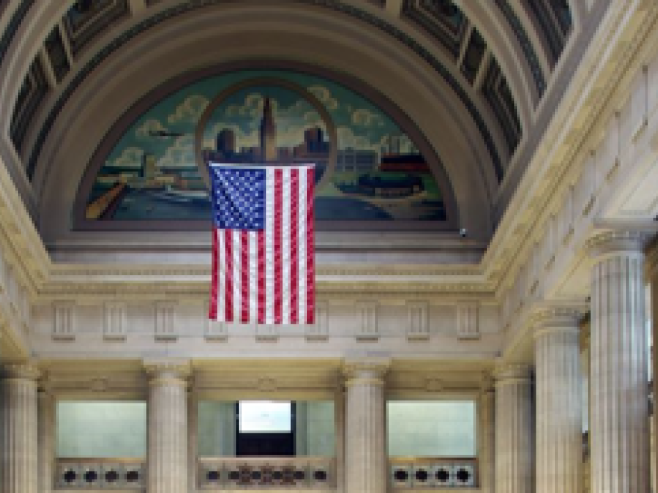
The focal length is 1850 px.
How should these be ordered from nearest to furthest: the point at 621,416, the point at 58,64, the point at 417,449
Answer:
the point at 621,416
the point at 58,64
the point at 417,449

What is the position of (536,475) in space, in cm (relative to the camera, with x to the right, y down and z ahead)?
(449, 497, 4029)

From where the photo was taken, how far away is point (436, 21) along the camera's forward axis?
4050 cm

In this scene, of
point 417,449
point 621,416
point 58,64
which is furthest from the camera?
point 417,449

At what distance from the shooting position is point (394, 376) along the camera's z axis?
144 feet

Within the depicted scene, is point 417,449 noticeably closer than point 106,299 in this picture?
No

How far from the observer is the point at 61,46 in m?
39.6

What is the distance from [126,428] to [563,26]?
21.1 m

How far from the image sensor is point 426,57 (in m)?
42.3

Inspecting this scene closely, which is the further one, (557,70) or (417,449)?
(417,449)

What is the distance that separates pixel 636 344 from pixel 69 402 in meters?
20.1

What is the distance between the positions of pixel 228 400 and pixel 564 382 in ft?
39.9

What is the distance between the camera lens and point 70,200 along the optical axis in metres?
42.6

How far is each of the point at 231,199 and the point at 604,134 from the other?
784cm

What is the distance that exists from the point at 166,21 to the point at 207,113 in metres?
2.53

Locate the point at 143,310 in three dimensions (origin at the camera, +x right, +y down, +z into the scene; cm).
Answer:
(-426, 148, 4232)

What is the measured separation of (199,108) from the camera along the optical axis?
143 feet

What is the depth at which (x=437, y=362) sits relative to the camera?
141 ft

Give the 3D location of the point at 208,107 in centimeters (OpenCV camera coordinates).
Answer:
(-284, -327, 4359)

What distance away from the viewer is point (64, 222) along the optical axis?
1670 inches

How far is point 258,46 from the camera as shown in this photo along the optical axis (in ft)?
143

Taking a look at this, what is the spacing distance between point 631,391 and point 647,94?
6.34 meters

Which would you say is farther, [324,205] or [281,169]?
[324,205]
